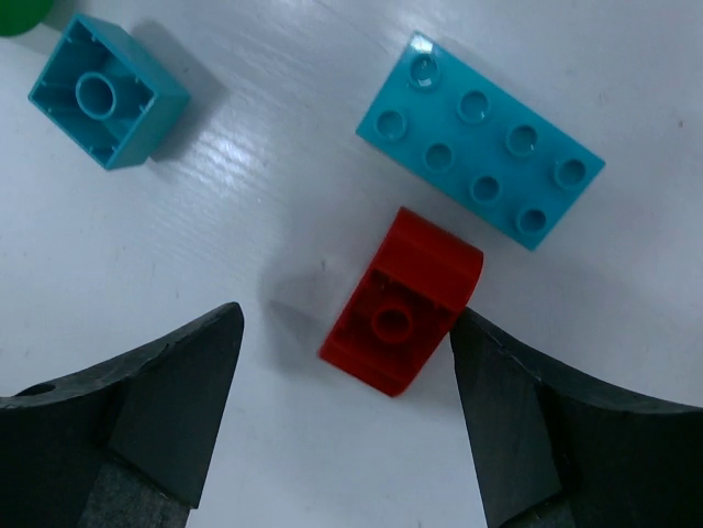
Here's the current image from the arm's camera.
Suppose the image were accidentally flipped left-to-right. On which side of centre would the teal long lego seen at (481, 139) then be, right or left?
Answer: left
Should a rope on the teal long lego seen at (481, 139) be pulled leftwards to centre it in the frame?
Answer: yes
